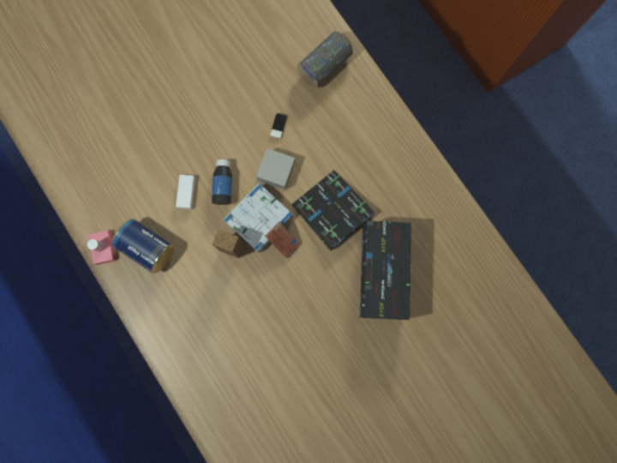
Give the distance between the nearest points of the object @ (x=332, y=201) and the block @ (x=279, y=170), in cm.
3.4 centimetres.
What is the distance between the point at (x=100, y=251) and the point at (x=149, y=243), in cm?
12.8 centimetres.
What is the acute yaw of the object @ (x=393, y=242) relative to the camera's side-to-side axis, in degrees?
87°.
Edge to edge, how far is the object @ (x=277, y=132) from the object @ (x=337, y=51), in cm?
8.9 centimetres.
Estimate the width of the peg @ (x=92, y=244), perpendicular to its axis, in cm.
2.1 centimetres.
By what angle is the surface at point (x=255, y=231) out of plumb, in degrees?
90°.
